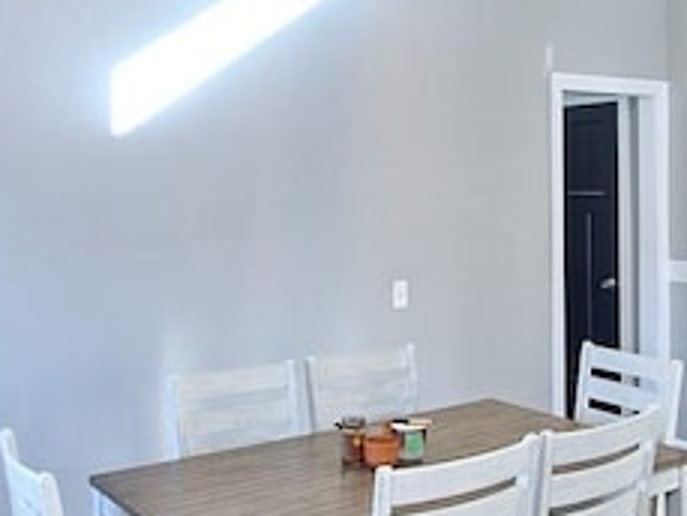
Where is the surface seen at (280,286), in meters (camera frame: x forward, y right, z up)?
(4.14, -0.25, -0.11)

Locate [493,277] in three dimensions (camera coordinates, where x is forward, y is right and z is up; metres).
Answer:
(4.75, 0.72, -0.09)

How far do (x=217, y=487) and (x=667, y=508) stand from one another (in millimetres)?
1276

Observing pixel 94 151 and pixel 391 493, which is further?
pixel 94 151

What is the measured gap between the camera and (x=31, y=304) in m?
3.65

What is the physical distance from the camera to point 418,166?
4.48 m

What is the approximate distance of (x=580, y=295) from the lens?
585 cm

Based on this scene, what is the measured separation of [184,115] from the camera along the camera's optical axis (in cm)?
388

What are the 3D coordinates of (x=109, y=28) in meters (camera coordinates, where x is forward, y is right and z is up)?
(3.72, -0.87, 0.86)

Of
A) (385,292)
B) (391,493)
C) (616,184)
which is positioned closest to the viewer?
(391,493)

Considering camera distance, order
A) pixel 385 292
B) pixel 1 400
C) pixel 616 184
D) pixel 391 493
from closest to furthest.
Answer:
1. pixel 391 493
2. pixel 1 400
3. pixel 385 292
4. pixel 616 184

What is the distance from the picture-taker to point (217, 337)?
13.2ft

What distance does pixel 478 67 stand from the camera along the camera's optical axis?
182 inches

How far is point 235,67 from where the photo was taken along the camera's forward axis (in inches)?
156

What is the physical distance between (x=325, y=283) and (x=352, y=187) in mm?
431

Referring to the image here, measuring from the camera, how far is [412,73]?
14.6ft

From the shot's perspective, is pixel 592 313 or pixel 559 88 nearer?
pixel 559 88

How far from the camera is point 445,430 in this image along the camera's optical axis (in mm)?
3142

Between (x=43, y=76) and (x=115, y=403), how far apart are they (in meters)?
1.24

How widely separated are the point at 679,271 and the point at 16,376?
350 cm

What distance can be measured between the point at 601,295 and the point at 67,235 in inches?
127

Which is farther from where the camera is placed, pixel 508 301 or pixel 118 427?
pixel 508 301

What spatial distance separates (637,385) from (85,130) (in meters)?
2.18
